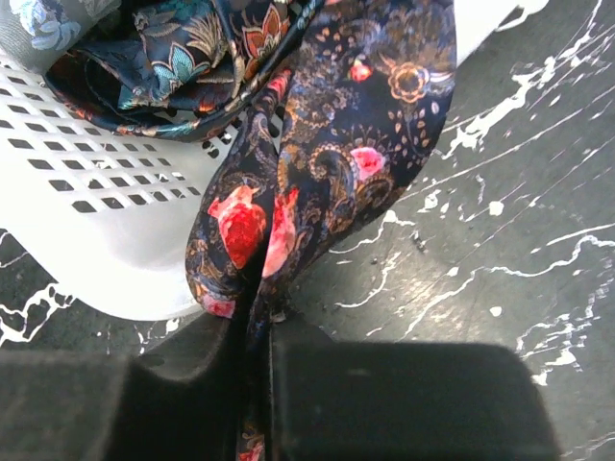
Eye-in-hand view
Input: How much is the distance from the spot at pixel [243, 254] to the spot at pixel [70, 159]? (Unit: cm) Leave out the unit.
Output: 8.3
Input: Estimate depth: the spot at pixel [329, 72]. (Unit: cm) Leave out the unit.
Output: 10.5
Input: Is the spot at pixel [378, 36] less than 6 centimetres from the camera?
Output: No
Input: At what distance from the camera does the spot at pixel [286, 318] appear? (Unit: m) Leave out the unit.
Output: 0.100
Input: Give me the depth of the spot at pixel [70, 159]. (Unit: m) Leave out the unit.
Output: 0.139
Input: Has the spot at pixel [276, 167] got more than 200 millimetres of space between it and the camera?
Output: No
